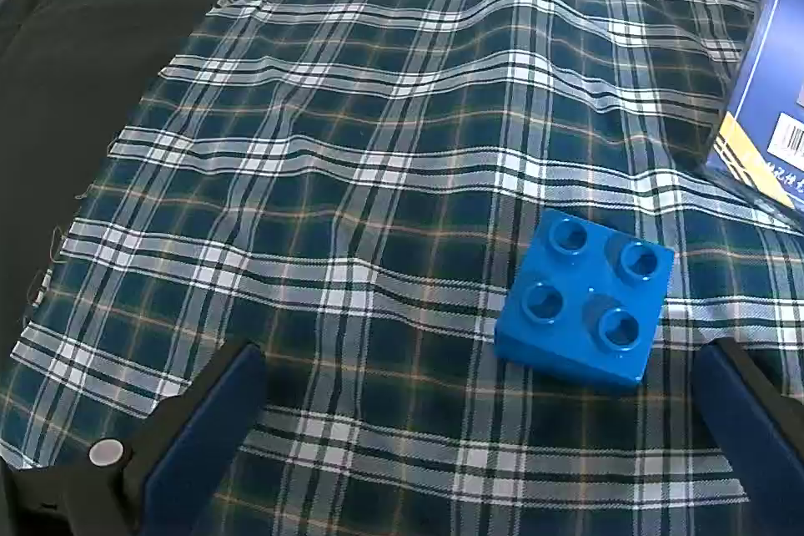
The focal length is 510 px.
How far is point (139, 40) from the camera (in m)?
0.185
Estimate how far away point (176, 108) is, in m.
0.158
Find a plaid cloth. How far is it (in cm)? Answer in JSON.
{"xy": [404, 105], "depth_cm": 15.8}
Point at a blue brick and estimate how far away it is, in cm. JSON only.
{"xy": [585, 301], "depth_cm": 10.0}
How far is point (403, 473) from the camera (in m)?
0.096
